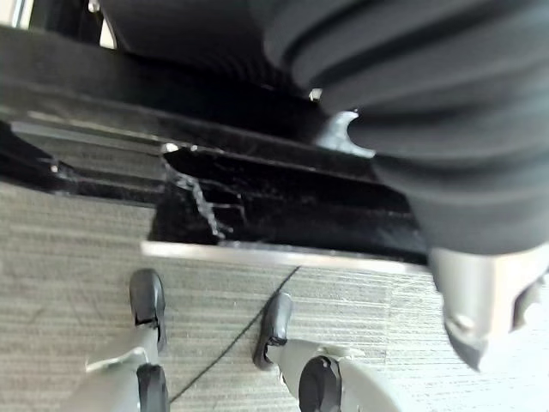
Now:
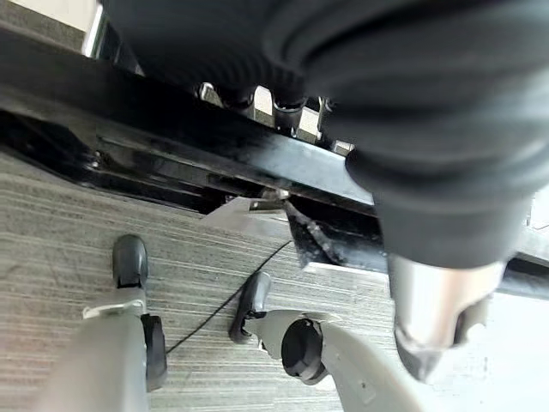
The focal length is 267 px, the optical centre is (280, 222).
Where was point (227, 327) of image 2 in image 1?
[250, 353]
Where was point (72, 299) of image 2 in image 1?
[96, 337]
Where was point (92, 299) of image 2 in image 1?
[113, 335]
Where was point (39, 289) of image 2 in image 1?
[65, 330]
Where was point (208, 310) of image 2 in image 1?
[229, 337]
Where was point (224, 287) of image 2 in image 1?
[243, 312]
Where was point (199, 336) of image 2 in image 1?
[222, 365]
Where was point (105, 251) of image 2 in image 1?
[122, 288]
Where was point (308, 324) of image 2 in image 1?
[325, 364]
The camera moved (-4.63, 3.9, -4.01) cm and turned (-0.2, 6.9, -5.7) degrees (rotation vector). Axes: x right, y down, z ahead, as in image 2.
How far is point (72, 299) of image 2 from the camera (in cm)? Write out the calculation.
In image 1: (96, 337)
Lens distortion: small
Corrected for the turn = (96, 337) rotated by (0.2, -6.9, 5.7) degrees = (32, 325)
Parallax in x = 32 − 72 = -40 px
Pixels from centre = 32 − 280 = -248 px
Depth = (focal length × move right − pixels from centre × move ahead) ÷ parallax = (267 × (-4.63) − (-248) × (-4.01)) ÷ (-40) = (-1236.21 − 994.48) ÷ (-40) = -2230.69 ÷ (-40) = 55.8 cm
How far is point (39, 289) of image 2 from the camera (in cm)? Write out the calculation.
In image 1: (65, 330)
Lens distortion: small
Corrected for the turn = (65, 330) rotated by (0.2, -6.9, 5.7) degrees = (-5, 315)
Parallax in x = -5 − 39 = -44 px
Pixels from centre = -5 − 280 = -285 px
Depth = (focal length × move right − pixels from centre × move ahead) ÷ parallax = (267 × (-4.63) − (-285) × (-4.01)) ÷ (-44) = (-1236.21 − 1142.85) ÷ (-44) = -2379.06 ÷ (-44) = 54.1 cm
